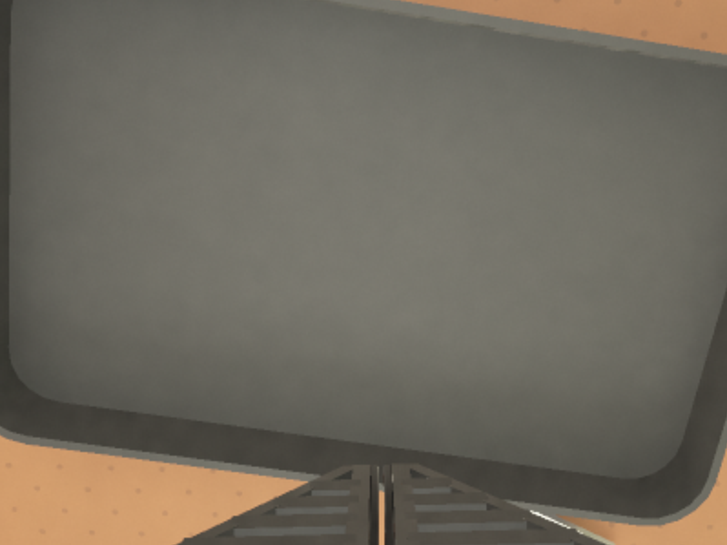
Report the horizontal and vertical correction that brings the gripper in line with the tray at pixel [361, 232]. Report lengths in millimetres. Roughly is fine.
6 left; 15 up
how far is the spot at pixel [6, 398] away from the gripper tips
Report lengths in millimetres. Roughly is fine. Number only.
192
